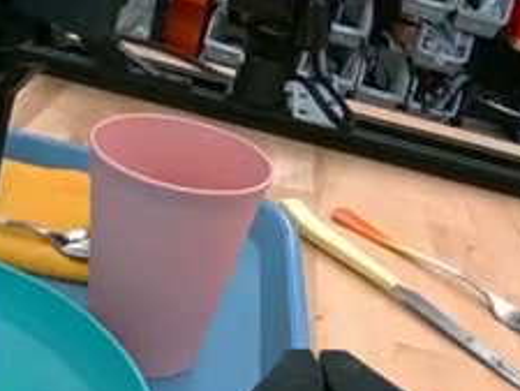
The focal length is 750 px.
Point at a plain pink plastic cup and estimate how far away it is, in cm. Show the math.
Location: (172, 255)
Opposite edges: (90, 214), (231, 272)
Apparent size = √((231 - 90)² + (272 - 214)²) = 152 px
Real size ≈ 6.5 cm
Depth = focal length × real size / apparent size = 750 × 6.5 / 152 = 32.1 cm
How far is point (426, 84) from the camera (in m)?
2.266
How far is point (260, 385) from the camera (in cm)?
9.0
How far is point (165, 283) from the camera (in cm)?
31.6
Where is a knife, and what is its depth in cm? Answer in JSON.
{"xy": [320, 234], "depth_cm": 52.3}
